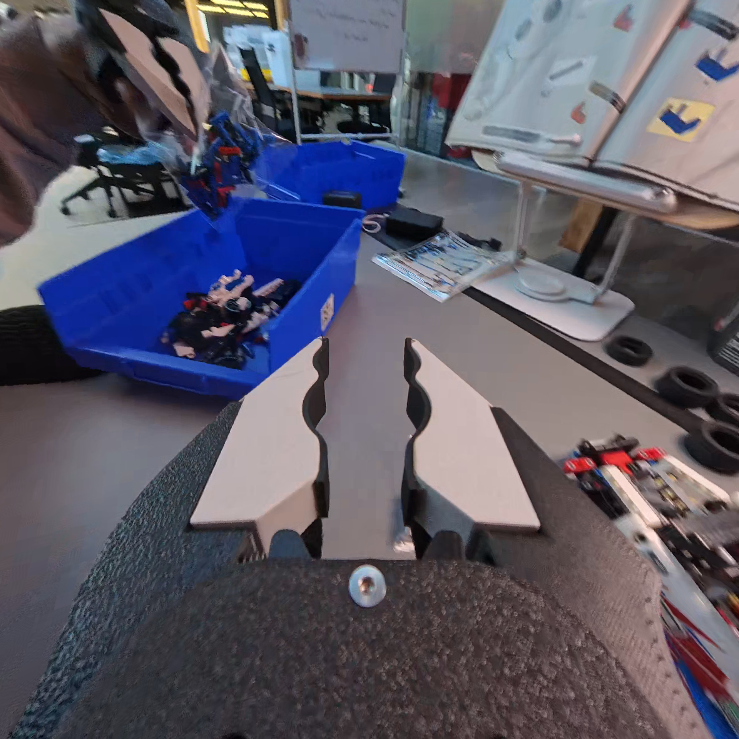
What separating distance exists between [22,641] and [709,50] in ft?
2.111

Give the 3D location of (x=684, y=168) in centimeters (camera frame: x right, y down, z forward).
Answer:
(28.2, -18.0, 27.8)

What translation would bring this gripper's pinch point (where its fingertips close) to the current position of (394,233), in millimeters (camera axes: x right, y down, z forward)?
(51, -266, 486)

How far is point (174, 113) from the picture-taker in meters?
0.241

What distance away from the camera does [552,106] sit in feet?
1.184

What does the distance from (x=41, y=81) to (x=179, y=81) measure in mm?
146

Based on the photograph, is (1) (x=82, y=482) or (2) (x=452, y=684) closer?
(2) (x=452, y=684)

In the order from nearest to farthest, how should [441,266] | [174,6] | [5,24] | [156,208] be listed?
1. [5,24]
2. [441,266]
3. [156,208]
4. [174,6]

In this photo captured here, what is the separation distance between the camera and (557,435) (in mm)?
290

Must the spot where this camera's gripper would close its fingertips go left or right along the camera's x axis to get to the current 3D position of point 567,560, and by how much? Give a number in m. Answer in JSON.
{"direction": "right", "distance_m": 0.036}

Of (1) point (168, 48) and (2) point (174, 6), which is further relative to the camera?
(2) point (174, 6)

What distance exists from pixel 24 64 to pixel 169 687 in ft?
1.550

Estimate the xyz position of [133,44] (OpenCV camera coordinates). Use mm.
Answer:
(-180, -247, 236)

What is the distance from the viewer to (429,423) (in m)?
0.087

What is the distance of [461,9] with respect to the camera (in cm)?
357.6

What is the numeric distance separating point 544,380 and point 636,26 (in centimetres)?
34.6

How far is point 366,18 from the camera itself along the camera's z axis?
2322 mm

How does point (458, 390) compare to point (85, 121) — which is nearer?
point (458, 390)

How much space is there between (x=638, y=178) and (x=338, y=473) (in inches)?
15.81

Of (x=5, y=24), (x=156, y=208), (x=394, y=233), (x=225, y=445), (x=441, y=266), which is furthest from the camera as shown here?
(x=156, y=208)

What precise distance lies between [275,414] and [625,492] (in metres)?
0.233

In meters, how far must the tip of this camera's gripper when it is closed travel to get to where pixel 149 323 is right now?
0.323

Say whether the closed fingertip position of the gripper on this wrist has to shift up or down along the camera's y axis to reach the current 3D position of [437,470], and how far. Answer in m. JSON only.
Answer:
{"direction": "down", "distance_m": 0.038}

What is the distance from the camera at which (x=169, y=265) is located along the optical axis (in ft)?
1.220

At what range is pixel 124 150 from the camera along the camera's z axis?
2098 millimetres

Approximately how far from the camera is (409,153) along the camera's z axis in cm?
487.3

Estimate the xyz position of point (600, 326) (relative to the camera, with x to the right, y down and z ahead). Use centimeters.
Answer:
(30.8, -5.8, 41.4)
